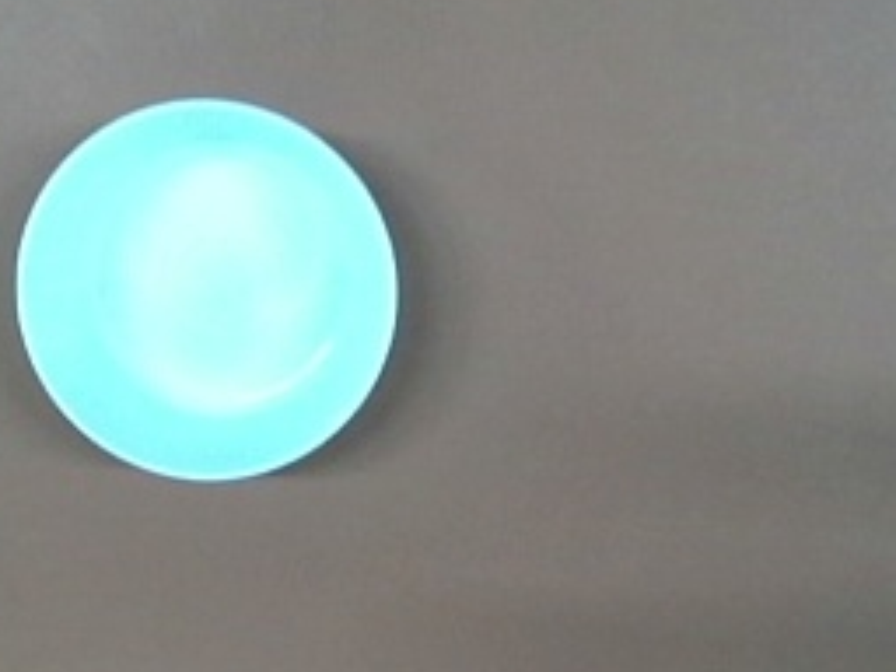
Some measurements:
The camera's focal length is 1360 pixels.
In this image, is the blue bowl narrower than 0.08m?
no
The blue bowl — depth? Round it.
approx. 0.46m
